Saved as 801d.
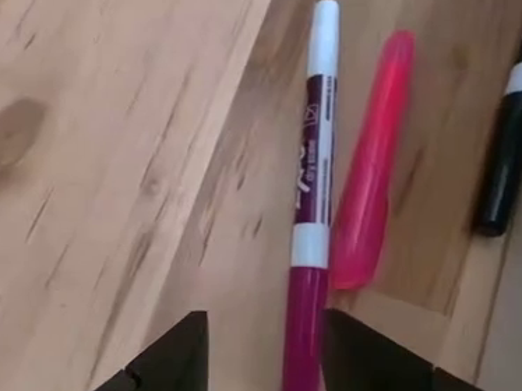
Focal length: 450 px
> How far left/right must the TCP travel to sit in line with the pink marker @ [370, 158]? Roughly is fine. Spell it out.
right three centimetres
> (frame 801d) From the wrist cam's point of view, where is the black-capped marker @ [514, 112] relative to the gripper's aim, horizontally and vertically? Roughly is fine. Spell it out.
right eight centimetres, up five centimetres
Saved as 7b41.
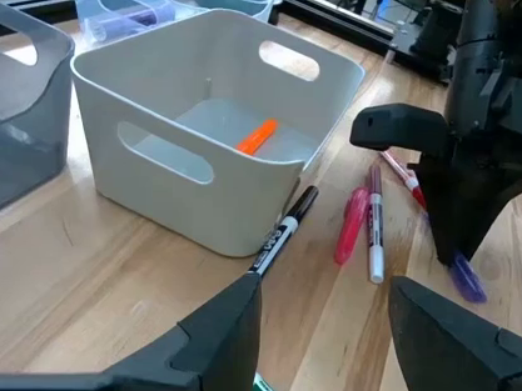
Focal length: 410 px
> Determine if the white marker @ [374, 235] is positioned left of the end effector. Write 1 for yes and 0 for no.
0
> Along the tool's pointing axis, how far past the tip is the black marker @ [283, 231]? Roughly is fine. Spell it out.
seventeen centimetres
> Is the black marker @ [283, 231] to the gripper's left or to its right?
left
